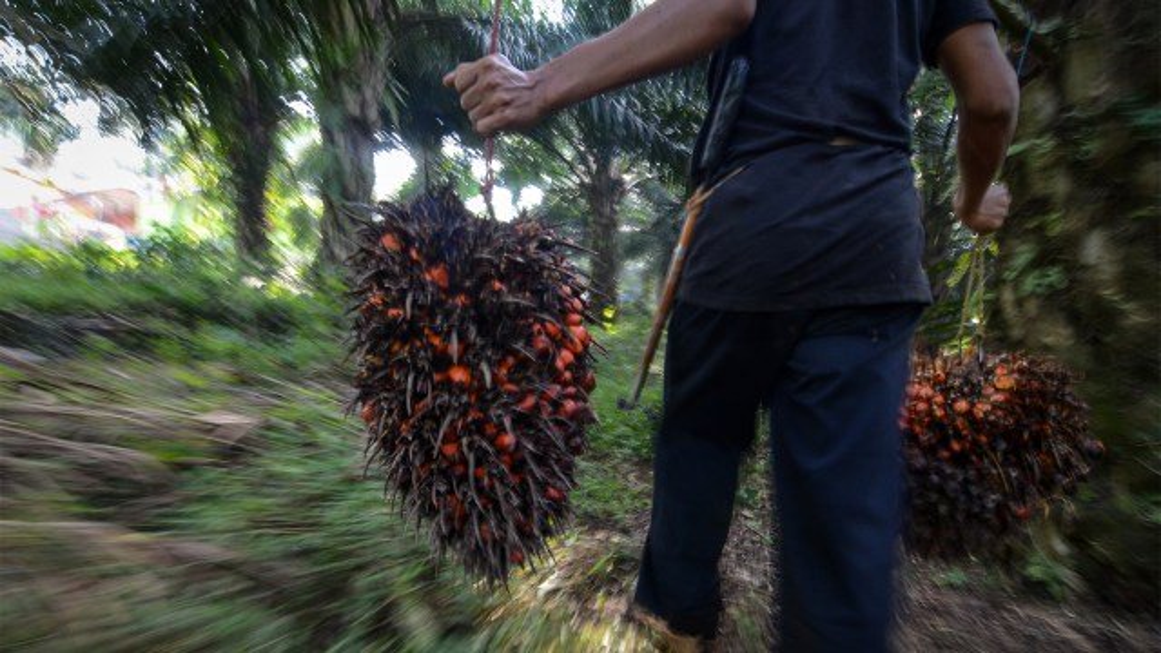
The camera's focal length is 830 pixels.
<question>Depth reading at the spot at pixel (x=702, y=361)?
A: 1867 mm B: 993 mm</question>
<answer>B: 993 mm</answer>
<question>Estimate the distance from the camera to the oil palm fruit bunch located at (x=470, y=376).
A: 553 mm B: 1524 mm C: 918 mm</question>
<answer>C: 918 mm</answer>
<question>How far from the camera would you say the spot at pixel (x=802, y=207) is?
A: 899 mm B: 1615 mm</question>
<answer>A: 899 mm</answer>
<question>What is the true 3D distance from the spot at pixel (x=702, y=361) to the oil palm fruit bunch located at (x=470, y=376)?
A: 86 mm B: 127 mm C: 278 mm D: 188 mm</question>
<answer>C: 278 mm</answer>
